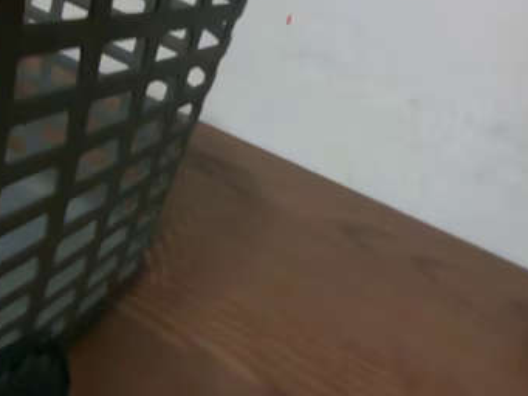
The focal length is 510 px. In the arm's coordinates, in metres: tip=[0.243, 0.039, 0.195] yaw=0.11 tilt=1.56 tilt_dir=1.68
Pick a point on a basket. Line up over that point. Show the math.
Basket: at (17, 23)
Where the gripper would land: below the picture
Gap right in the picture ~ -0.087 m
Gap up in the picture ~ 0.066 m
Picture right, in the arm's axes = (cos(yaw), sin(yaw)) = (cos(0.11), sin(0.11)) = (0.994, 0.110)
Picture up, in the arm's axes = (-sin(yaw), cos(yaw)) = (-0.110, 0.994)
Move = gap right * picture right + gap up * picture up = -0.087 * (0.994, 0.110) + 0.066 * (-0.110, 0.994) = (-0.094, 0.056) m
Target = tip + move = (0.243, 0.039) + (-0.094, 0.056) = (0.149, 0.095) m
Length of the move = sqrt((-0.094)**2 + 0.056**2) = 0.109 m
Lined up before the move (within 0.02 m)? 0.109 >= 0.02, so no
